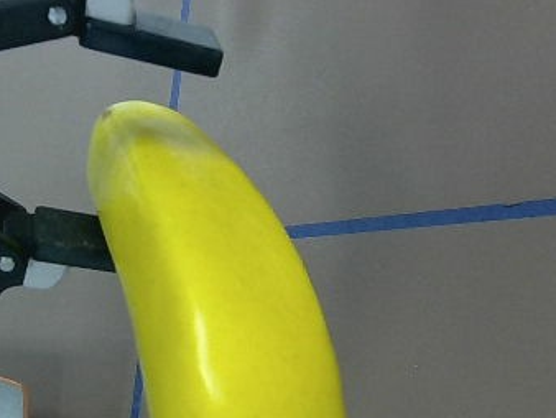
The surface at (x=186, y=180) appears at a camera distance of 0.176 m.
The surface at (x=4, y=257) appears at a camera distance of 0.213 m.
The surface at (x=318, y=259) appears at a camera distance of 0.550 m.
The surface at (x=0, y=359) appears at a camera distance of 0.758 m.
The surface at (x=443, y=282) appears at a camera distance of 0.488 m.
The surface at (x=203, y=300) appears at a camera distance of 0.151 m.
